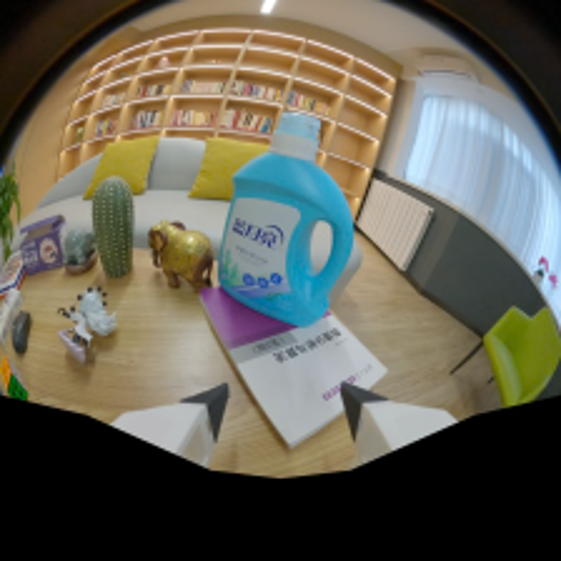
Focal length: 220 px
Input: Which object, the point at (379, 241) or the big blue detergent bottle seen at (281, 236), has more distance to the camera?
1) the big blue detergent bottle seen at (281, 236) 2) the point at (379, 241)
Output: 2
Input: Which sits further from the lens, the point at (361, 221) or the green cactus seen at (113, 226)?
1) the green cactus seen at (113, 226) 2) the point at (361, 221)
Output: 2
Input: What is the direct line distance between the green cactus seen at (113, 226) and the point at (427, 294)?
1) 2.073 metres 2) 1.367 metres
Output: 1
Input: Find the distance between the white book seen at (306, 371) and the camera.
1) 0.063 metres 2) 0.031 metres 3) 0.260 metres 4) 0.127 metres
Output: 3
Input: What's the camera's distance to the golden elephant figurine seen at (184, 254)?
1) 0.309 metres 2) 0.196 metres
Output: 1
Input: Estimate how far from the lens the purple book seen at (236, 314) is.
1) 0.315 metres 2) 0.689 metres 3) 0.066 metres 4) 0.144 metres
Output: 1
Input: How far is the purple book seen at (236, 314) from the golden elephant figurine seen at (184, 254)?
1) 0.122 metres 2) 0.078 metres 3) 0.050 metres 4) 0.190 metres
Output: 1
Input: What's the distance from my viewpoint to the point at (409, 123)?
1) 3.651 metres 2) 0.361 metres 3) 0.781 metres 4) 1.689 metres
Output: 4
